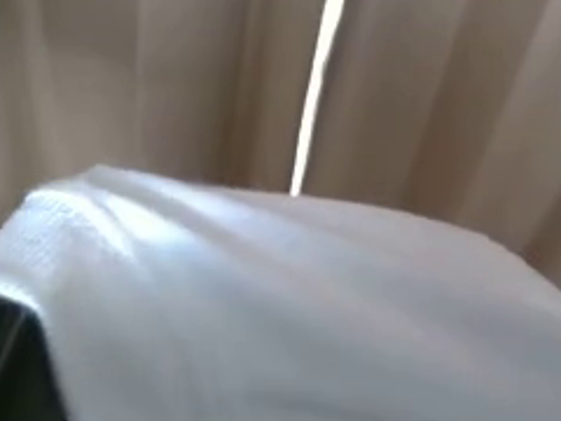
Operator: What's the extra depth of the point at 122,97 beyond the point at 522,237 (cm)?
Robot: 14.5 cm farther.
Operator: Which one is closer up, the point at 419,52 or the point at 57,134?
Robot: That's the point at 419,52.
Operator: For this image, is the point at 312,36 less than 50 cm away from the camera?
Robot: No
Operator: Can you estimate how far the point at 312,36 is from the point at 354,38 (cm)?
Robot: Close to 4.5 cm.
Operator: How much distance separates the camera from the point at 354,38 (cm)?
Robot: Close to 75.9 cm.
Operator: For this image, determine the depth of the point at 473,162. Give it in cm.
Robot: 80.7 cm.
